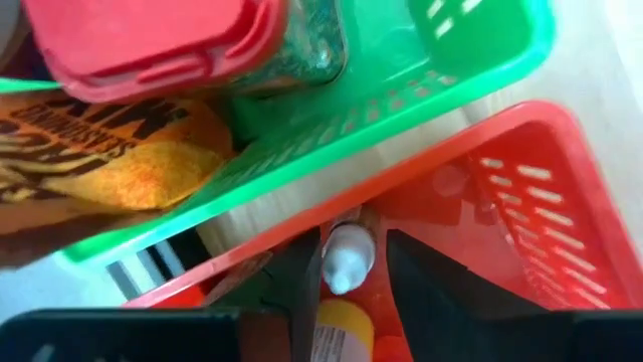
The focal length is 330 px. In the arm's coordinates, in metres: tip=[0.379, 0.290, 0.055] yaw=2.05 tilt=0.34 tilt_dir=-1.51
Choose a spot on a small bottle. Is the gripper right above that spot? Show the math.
Small bottle: at (349, 249)
Going straight down, the gripper lands at: (354, 240)
Error right in the image ≈ 0.002 m
Error up in the image ≈ 0.001 m
Image right, in the arm's axes = (cos(yaw), sin(yaw)) = (cos(2.05), sin(2.05)) = (-0.461, 0.887)
Image up, in the arm's axes = (-sin(yaw), cos(yaw)) = (-0.887, -0.461)
Move = error right * image right + error up * image up = 0.002 * (-0.461, 0.887) + 0.001 * (-0.887, -0.461) = (-0.002, 0.001) m
Goal = tip + move = (0.379, 0.290) + (-0.002, 0.001) = (0.377, 0.291) m
Distance to move = sqrt((-0.002)^2 + 0.001^2) = 0.002 m
Lined up (within 0.02 m)? 0.002 < 0.02, so yes
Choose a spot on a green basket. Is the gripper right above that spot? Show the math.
Green basket: at (436, 54)
Going straight down, the gripper lands at: (354, 240)
Error right in the image ≈ 0.023 m
Error up in the image ≈ 0.062 m
Image right, in the arm's axes = (cos(yaw), sin(yaw)) = (cos(2.05), sin(2.05)) = (-0.461, 0.887)
Image up, in the arm's axes = (-sin(yaw), cos(yaw)) = (-0.887, -0.461)
Move = error right * image right + error up * image up = 0.023 * (-0.461, 0.887) + 0.062 * (-0.887, -0.461) = (-0.066, -0.008) m
Goal = tip + move = (0.379, 0.290) + (-0.066, -0.008) = (0.313, 0.282) m
Distance to move = sqrt((-0.066)^2 + (-0.008)^2) = 0.066 m
Lined up (within 0.02 m)? 0.066 >= 0.02, so no
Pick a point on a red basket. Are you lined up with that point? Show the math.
Red basket: at (496, 196)
Going straight down, the gripper lands at: (354, 240)
Error right in the image ≈ 0.048 m
Error up in the image ≈ 0.011 m
Image right, in the arm's axes = (cos(yaw), sin(yaw)) = (cos(2.05), sin(2.05)) = (-0.461, 0.887)
Image up, in the arm's axes = (-sin(yaw), cos(yaw)) = (-0.887, -0.461)
Move = error right * image right + error up * image up = 0.048 * (-0.461, 0.887) + 0.011 * (-0.887, -0.461) = (-0.032, 0.038) m
Goal = tip + move = (0.379, 0.290) + (-0.032, 0.038) = (0.347, 0.328) m
Distance to move = sqrt((-0.032)^2 + 0.038^2) = 0.050 m
Lined up (within 0.02 m)? 0.050 >= 0.02, so no
